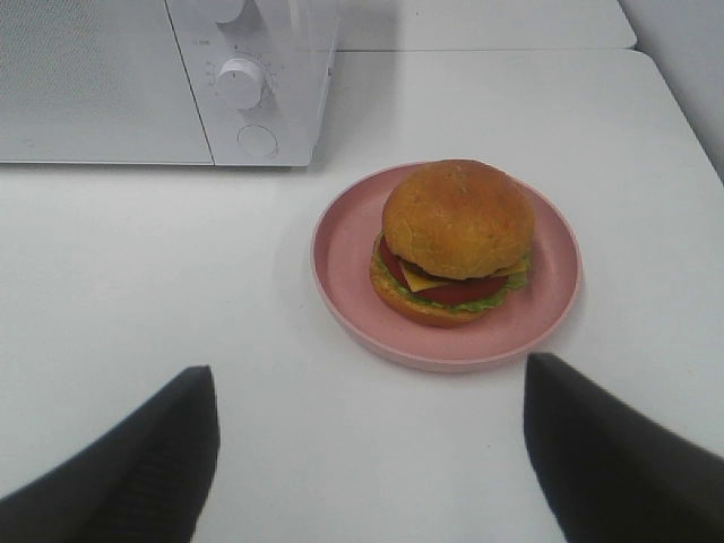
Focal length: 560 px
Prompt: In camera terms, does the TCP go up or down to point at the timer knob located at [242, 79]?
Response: Up.

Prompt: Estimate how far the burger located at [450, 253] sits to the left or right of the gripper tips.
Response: 0.062 m right.

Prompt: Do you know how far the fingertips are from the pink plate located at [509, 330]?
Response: 0.312 m.

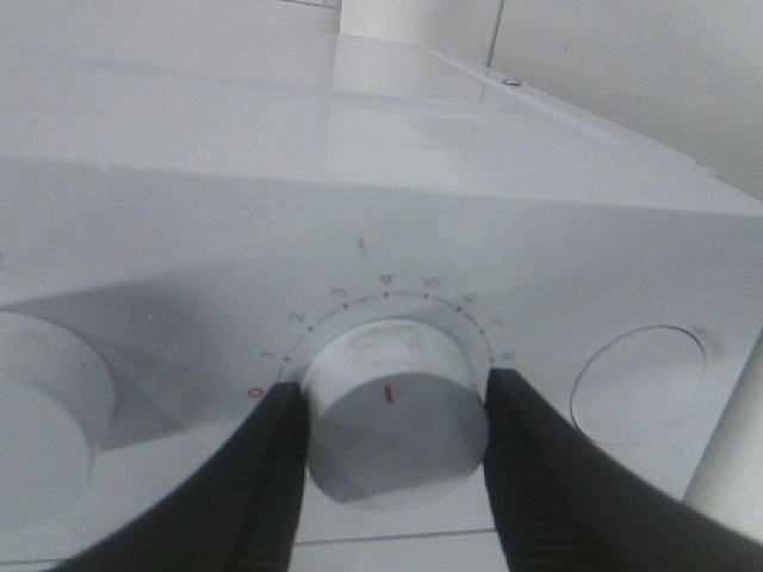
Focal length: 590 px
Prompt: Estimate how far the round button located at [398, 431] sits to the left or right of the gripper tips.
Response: 0.003 m right.

